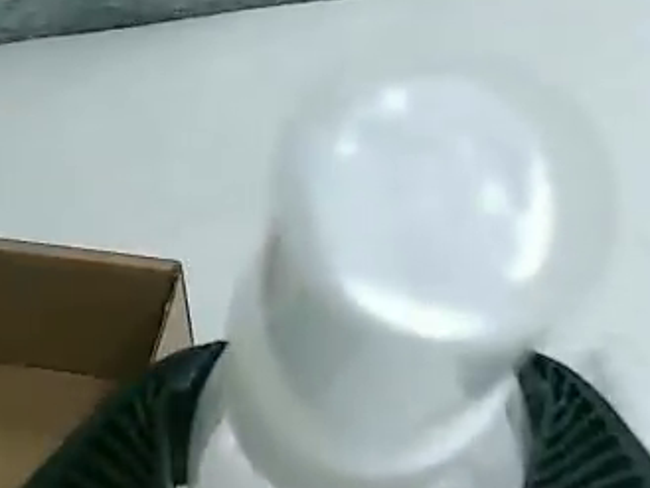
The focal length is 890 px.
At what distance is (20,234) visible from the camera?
0.333 metres

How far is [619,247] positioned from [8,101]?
0.857 ft

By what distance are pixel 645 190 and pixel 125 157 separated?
203 mm

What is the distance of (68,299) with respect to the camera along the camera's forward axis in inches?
9.85

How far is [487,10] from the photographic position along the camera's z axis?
41.3cm

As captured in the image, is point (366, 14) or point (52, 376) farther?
point (366, 14)

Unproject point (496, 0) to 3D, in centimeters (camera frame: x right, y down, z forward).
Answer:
(8.1, -11.5, 41.8)

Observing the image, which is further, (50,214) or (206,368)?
(50,214)

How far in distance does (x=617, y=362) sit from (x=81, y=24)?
0.289 m

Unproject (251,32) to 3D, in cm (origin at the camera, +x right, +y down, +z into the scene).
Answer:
(-3.4, -9.8, 41.3)

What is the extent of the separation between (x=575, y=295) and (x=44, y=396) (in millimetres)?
171

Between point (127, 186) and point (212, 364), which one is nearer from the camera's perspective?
point (212, 364)

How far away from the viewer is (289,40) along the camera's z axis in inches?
16.06

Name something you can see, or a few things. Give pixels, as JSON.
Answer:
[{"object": "white-topped bottle", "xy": [407, 224]}]

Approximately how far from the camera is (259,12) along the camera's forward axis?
16.67 inches

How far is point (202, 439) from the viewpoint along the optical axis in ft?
0.397

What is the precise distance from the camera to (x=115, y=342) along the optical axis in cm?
26.2

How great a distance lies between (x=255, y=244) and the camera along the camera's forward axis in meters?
0.321
